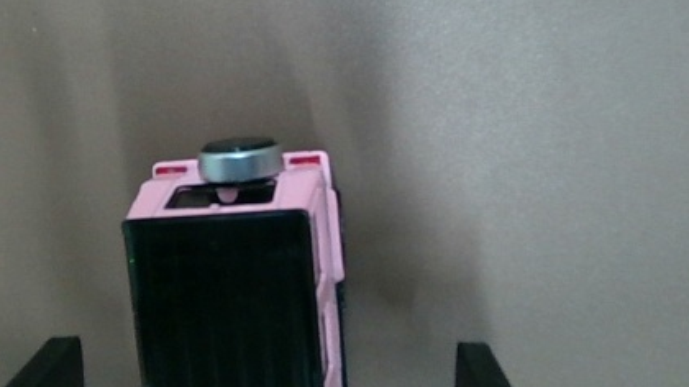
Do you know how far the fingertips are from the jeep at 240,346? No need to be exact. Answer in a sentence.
The jeep at 240,346 is located 1 inch from the end effector's fingertips.

